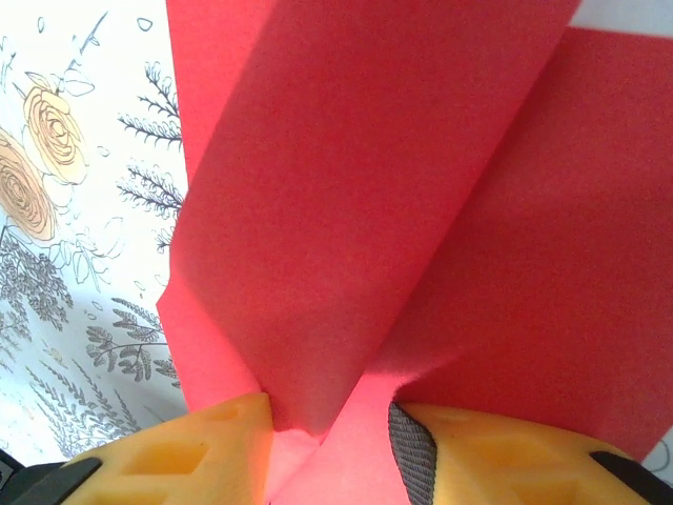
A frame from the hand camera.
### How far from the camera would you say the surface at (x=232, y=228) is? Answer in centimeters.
It's 8.5 cm away.

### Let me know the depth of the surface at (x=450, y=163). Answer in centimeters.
Roughly 6.0 cm.

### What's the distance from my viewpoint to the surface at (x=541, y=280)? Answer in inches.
Around 2.4 in.

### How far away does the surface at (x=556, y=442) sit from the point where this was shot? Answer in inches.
It's roughly 2.6 in from the lens.

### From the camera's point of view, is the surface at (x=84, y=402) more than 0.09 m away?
yes

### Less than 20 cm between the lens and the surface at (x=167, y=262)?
yes

